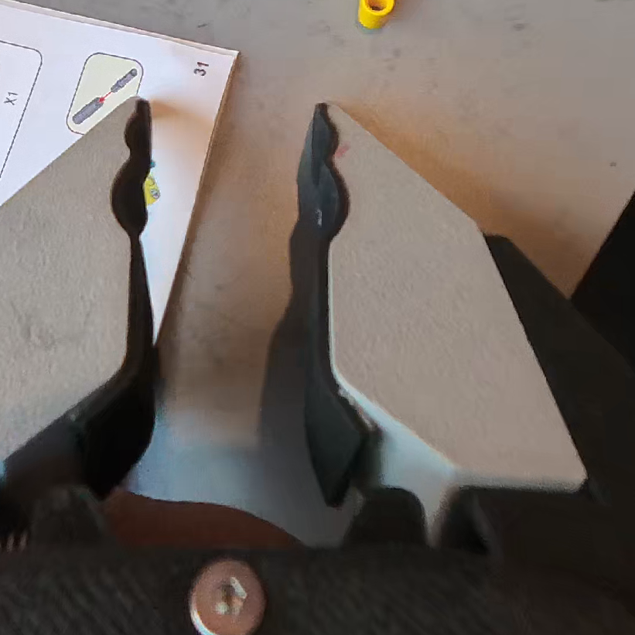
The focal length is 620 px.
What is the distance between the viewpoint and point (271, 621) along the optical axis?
0.184 feet

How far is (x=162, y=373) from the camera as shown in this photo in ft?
0.480

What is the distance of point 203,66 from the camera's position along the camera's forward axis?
143mm

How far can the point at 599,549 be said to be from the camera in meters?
0.068

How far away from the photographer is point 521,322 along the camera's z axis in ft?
0.282

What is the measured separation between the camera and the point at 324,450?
8.4cm

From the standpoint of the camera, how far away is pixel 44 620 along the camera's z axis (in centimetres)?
5.3
